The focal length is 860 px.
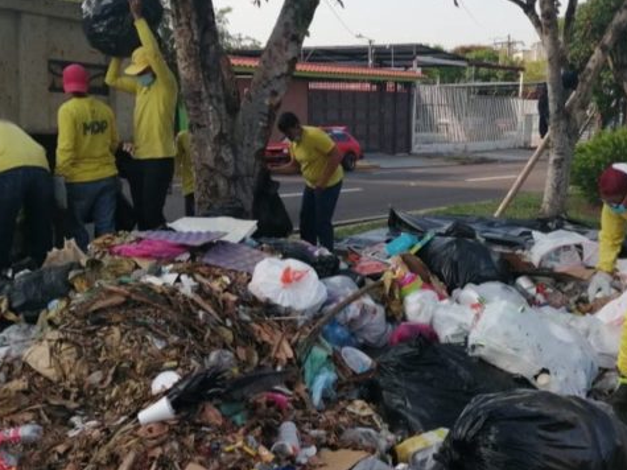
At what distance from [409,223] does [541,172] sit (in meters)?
15.5

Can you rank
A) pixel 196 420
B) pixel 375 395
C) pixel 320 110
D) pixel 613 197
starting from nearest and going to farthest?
pixel 196 420
pixel 375 395
pixel 613 197
pixel 320 110

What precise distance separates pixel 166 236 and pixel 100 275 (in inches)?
19.3

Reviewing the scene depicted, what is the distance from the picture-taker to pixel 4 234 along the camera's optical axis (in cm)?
571

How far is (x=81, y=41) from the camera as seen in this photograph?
22.8ft

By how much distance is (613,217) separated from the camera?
17.4 feet

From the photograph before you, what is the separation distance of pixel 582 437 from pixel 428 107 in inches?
1087

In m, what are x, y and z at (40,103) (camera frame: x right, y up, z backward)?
(-2.08, 1.01, -6.72)

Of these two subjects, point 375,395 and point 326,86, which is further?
point 326,86

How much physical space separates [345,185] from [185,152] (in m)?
10.4

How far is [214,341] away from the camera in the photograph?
154 inches

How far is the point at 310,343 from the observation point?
13.7 feet

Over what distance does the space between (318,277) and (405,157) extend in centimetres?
2270

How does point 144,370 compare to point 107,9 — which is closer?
point 144,370

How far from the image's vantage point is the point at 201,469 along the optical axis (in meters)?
2.90

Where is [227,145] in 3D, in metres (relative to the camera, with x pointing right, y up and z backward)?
(-0.63, 0.66, -6.37)

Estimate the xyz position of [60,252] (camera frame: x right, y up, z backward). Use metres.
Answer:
(-1.52, -0.11, -5.28)

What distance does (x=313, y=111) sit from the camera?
2568 cm

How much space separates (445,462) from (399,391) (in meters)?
0.85

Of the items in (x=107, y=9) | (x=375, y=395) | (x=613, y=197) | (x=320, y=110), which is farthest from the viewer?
(x=320, y=110)

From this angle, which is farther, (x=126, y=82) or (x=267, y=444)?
(x=126, y=82)

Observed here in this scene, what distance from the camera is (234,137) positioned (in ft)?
21.1

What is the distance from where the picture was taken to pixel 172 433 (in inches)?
126
